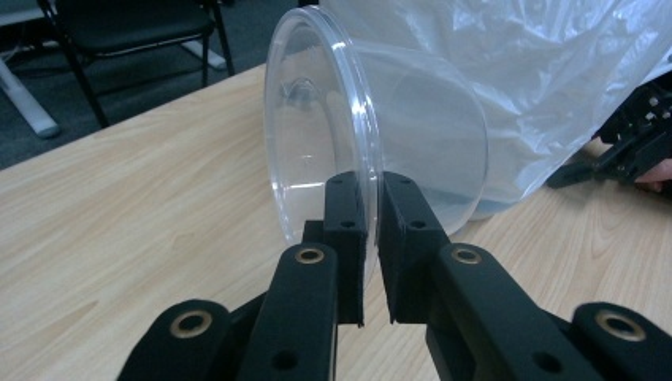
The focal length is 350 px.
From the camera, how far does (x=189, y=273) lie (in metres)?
0.27

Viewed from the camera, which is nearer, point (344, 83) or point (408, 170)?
point (344, 83)

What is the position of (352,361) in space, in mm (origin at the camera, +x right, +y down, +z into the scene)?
(11, 118, 237)

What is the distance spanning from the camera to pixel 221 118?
412 mm

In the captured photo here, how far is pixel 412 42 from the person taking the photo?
190mm

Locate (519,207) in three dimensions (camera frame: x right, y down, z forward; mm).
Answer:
(186, 16, 348)

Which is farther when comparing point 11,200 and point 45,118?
point 45,118

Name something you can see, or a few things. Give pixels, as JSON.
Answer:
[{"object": "clear liner bag", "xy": [547, 78]}]

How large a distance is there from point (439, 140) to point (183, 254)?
0.735 ft

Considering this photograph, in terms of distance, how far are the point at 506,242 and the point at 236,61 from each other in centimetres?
161.4

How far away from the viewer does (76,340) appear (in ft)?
0.77

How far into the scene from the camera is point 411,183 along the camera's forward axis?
0.10 metres

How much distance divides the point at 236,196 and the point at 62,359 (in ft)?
0.56

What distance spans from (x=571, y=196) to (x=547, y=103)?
0.737 feet

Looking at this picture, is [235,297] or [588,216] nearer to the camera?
[235,297]

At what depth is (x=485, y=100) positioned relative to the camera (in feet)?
0.64

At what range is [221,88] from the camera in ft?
1.50

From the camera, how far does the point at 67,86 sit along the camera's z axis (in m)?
1.44
